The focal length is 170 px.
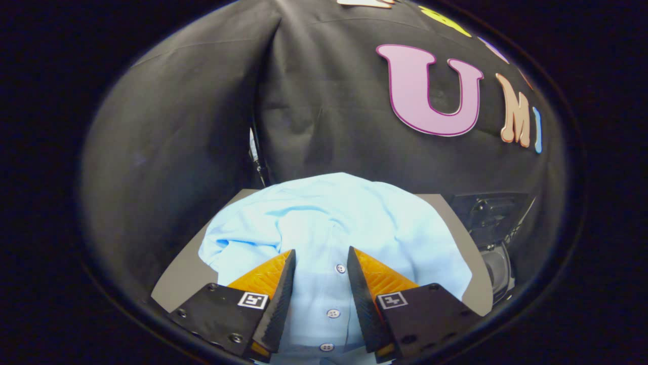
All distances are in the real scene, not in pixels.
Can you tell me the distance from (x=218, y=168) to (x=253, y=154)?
0.13 m

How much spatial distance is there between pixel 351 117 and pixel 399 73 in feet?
0.61

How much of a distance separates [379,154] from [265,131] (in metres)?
0.30

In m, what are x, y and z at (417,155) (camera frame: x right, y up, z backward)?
(0.248, 0.106, -0.400)

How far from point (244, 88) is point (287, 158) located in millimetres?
225

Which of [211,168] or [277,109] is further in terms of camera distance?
[277,109]

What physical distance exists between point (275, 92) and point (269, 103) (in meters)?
0.03

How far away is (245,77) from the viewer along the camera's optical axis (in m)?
0.22

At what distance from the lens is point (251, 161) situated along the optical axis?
1.162ft

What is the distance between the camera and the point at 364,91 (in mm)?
325

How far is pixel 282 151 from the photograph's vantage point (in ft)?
1.27

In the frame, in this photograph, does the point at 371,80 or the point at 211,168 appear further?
the point at 371,80

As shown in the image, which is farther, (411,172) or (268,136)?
(411,172)

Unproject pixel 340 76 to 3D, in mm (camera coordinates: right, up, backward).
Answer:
(31, 308, -308)

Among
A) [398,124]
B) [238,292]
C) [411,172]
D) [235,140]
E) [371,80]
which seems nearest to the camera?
[238,292]

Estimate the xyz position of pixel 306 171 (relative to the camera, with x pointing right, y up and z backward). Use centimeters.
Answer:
(-5.6, 5.2, -42.4)

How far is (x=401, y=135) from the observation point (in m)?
0.38

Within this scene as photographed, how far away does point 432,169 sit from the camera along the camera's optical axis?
0.41 meters

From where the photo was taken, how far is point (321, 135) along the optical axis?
39.7cm

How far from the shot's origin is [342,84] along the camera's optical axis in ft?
1.06

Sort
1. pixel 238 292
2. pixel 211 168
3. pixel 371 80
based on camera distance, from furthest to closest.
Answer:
1. pixel 371 80
2. pixel 211 168
3. pixel 238 292

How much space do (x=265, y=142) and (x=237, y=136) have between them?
102mm

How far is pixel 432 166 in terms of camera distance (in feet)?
1.34
